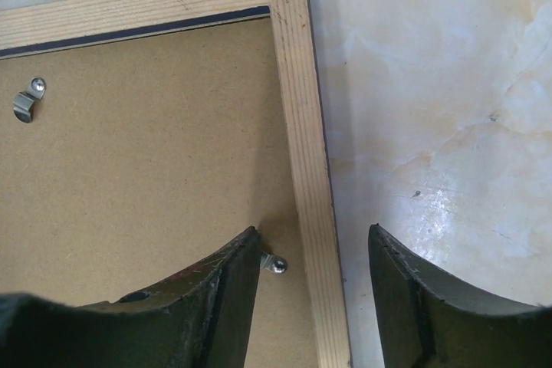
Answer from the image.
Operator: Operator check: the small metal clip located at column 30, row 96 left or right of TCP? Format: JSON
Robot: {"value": "left"}
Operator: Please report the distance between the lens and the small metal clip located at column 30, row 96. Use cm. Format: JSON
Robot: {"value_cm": 15.1}
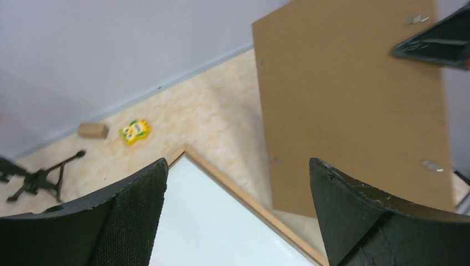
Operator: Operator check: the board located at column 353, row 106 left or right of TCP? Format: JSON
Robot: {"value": "right"}
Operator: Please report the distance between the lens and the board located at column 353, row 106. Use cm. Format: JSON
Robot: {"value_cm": 36.7}
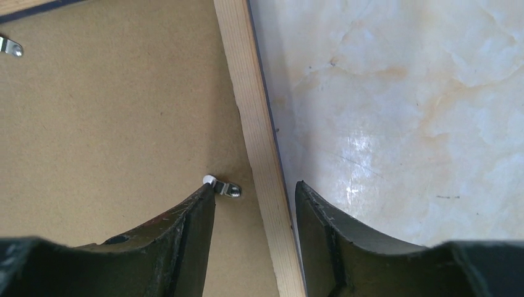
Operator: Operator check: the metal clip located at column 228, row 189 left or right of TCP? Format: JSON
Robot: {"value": "left"}
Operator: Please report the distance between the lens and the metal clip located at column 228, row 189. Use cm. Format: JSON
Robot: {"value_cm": 15.8}
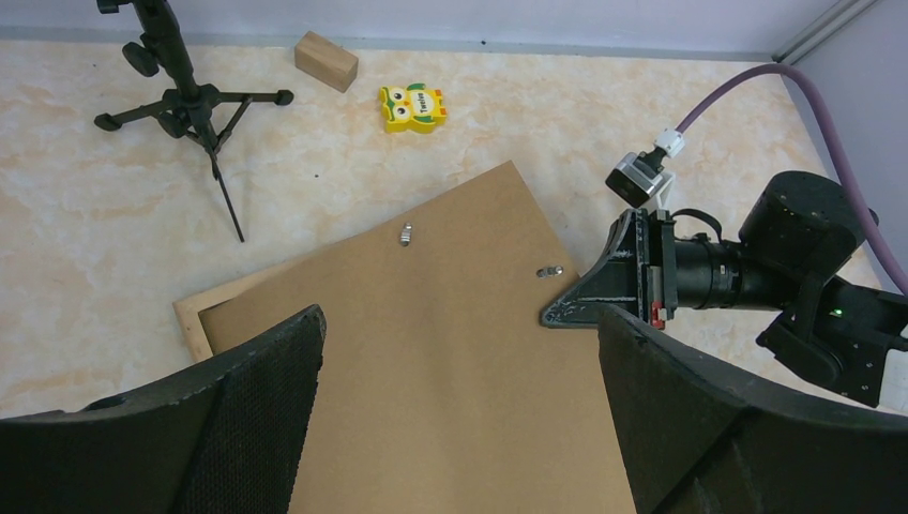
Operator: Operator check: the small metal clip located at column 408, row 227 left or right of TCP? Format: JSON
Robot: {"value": "left"}
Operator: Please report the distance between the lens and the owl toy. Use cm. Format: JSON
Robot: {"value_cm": 50.5}
